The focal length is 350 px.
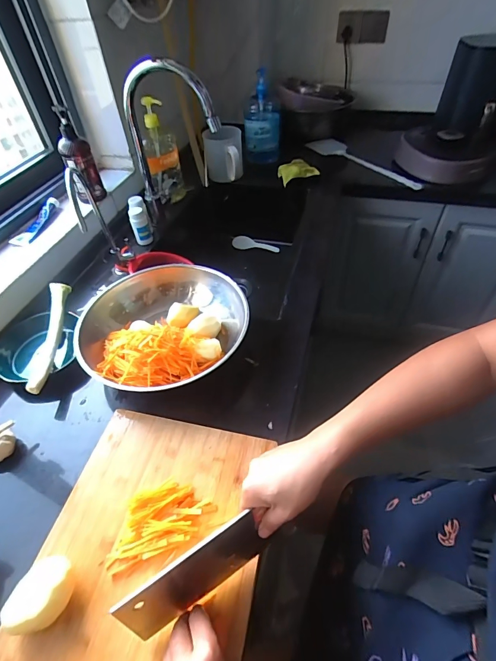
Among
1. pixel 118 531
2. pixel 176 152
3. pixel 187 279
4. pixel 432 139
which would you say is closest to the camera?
pixel 118 531

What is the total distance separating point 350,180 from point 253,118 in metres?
0.383

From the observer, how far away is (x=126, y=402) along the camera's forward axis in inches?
24.37

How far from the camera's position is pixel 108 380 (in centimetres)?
56.4

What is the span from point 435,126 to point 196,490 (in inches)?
50.45

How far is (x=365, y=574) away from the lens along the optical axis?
0.467m

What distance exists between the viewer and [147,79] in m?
0.828

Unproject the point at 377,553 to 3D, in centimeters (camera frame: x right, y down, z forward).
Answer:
(17.9, 30.9, 49.1)

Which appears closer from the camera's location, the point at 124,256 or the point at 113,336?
the point at 113,336

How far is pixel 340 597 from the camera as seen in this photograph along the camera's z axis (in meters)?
0.529

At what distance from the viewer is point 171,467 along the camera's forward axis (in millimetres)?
512

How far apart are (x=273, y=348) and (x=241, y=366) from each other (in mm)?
77

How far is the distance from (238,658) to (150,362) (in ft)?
1.285

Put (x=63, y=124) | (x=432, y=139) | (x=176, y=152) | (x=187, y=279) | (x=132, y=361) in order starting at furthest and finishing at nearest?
(x=432, y=139) > (x=176, y=152) > (x=63, y=124) > (x=187, y=279) > (x=132, y=361)

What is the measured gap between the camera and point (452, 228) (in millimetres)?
1135

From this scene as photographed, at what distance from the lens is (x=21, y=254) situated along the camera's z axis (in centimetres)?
79.2

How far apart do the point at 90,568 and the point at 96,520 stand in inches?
2.18

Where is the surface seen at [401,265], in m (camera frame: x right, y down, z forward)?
(0.520, -0.220, 1.201)

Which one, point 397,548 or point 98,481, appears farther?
point 98,481

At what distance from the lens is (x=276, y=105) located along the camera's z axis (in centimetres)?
119.9

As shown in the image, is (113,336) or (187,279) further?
(187,279)

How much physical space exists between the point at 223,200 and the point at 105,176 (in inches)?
14.58

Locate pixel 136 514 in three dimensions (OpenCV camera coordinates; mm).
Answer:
(-143, 237, 455)
